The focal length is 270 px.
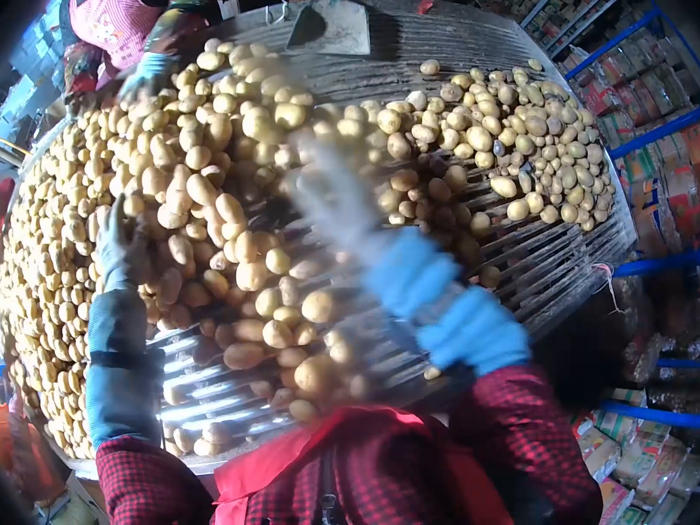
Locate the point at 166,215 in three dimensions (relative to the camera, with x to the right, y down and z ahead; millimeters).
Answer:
(-290, -75, 350)

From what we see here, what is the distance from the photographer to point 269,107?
436mm

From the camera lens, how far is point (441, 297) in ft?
0.94

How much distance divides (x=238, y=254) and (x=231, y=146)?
0.19m

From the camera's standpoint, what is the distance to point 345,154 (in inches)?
16.93

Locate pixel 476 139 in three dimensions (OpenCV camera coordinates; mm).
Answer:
(245, -245, 449)

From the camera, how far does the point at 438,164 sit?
464 mm

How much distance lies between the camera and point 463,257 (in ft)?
1.49

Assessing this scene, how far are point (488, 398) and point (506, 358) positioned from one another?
5.9cm

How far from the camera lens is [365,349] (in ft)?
1.35

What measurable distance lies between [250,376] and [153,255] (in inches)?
10.46

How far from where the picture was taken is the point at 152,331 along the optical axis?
0.39m

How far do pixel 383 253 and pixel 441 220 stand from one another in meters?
0.20

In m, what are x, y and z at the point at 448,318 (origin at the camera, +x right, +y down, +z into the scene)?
(0.112, 0.063, 0.288)

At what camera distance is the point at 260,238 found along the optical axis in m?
0.40

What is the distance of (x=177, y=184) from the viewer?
12.84 inches

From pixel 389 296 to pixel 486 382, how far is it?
5.79 inches
